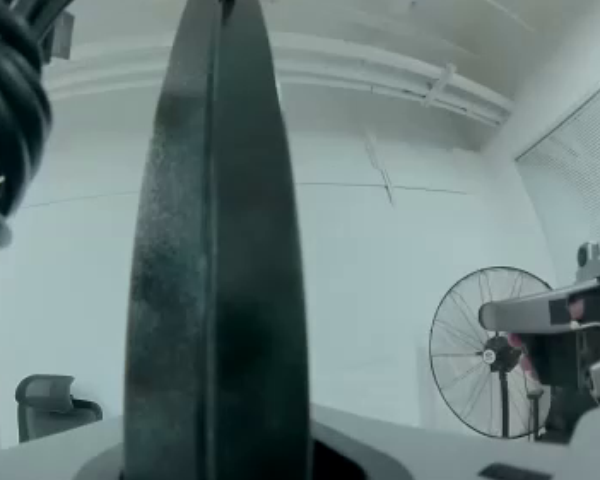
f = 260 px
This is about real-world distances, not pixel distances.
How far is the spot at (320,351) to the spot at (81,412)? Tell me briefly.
About 1.15 meters.

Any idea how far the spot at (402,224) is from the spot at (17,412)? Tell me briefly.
It's about 2.38 meters.

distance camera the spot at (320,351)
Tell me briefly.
Around 1.22 meters.

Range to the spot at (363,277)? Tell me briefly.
It's roughly 1.44 meters from the lens.

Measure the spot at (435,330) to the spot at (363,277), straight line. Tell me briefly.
roughly 0.49 meters

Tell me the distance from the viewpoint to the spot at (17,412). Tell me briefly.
Somewhere near 0.57 meters.

